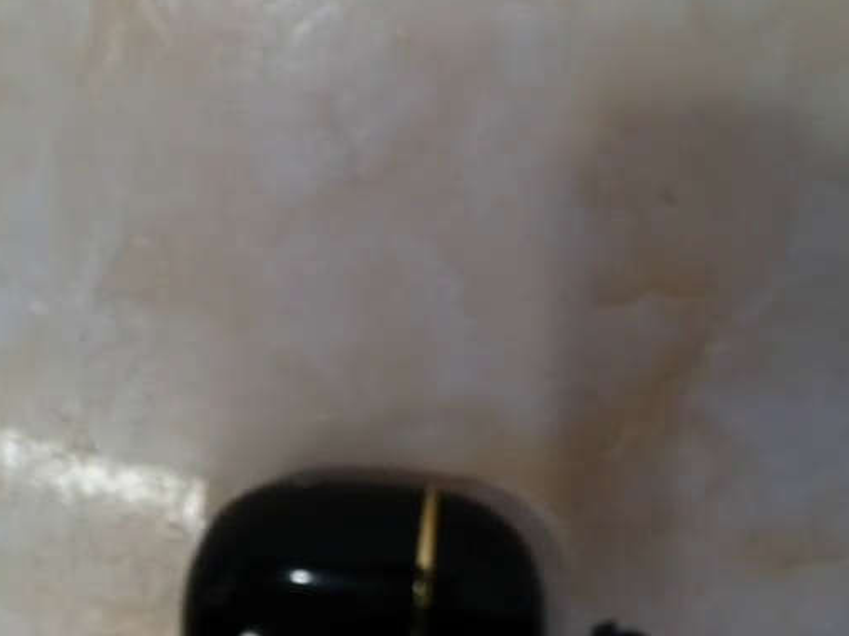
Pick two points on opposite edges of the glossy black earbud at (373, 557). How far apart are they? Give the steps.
Actual size ≈ 4.1 cm
Edges: (198, 557), (529, 557)
Apparent size = 529 - 198 = 331 px
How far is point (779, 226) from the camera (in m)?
0.096
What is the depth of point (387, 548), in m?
0.095
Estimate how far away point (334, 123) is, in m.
0.101
